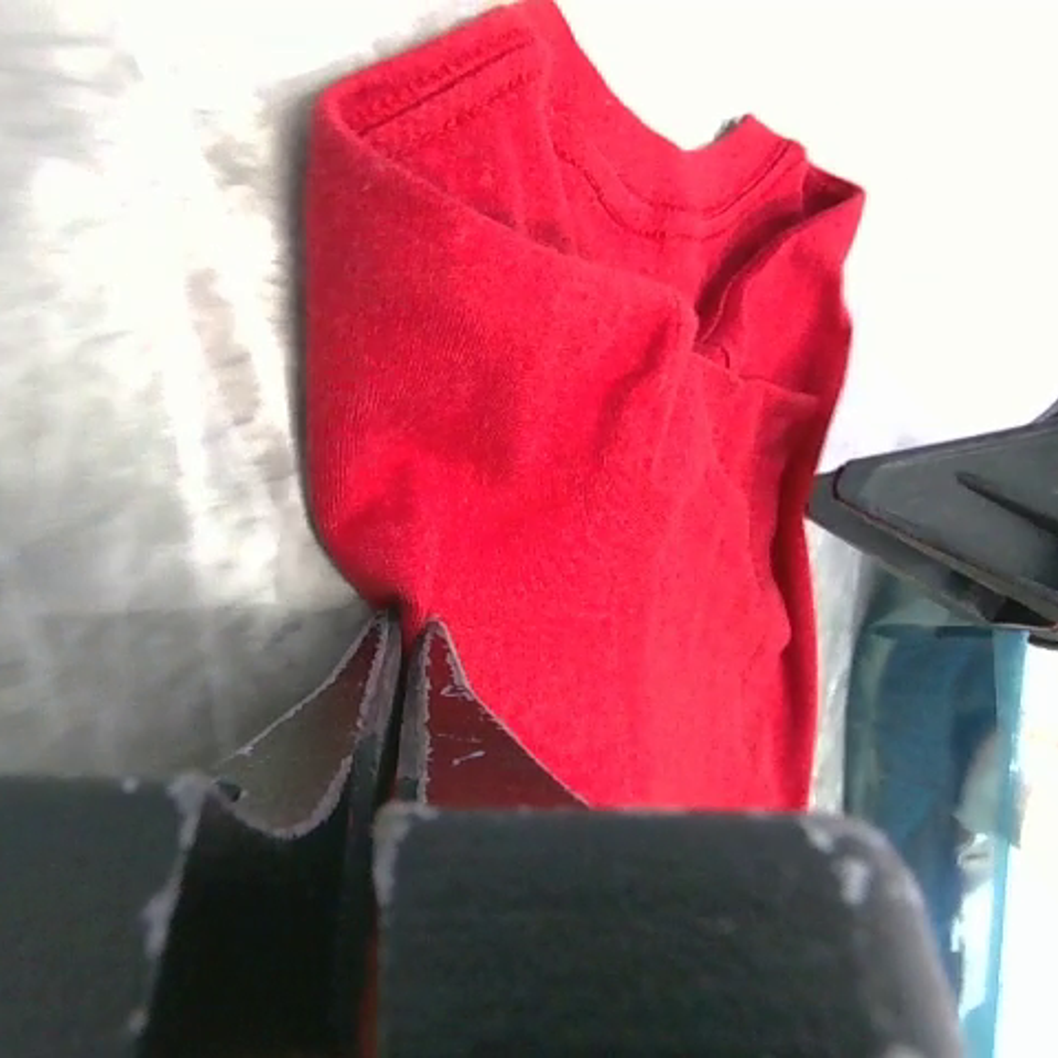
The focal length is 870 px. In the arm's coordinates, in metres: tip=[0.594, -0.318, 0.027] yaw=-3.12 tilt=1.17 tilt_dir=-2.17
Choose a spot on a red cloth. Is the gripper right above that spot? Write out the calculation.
Red cloth: pixel (576, 320)
Where the gripper would land: (409, 637)
Gap right in the image ~ 0.037 m
Gap up in the image ~ 0.059 m
Image right, in the arm's axes = (cos(yaw), sin(yaw)) = (cos(-3.12), sin(-3.12)) = (-1.000, -0.022)
Image up, in the arm's axes = (-sin(yaw), cos(yaw)) = (0.022, -1.000)
Move = gap right * image right + gap up * image up = 0.037 * (-1.000, -0.022) + 0.059 * (0.022, -1.000) = (-0.036, -0.060) m
Target = tip + move = (0.594, -0.318) + (-0.036, -0.060) = (0.558, -0.378) m
Distance to move = sqrt((-0.036)**2 + (-0.060)**2) = 0.070 m
Lined up (within 0.02 m)? 0.070 >= 0.02, so no
